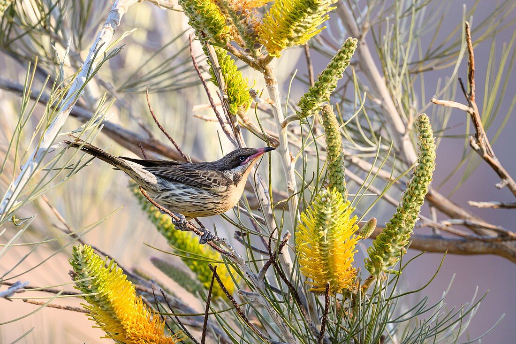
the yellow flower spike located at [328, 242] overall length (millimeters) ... 107
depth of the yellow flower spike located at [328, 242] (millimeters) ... 749
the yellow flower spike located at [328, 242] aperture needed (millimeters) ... 63
